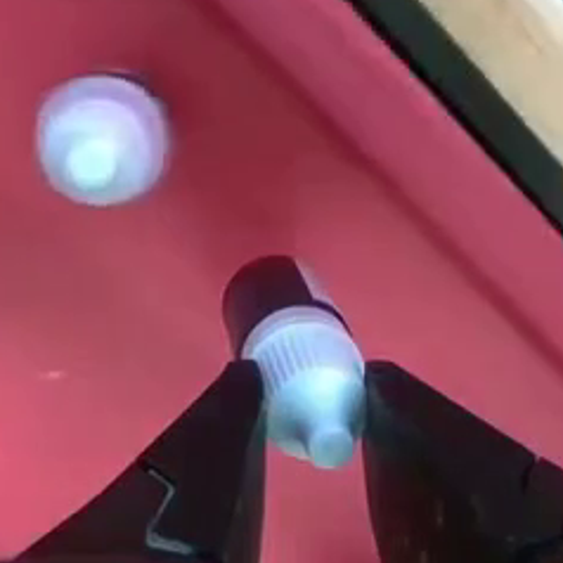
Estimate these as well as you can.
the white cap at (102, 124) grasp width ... 1.7 cm
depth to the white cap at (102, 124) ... 9.8 cm
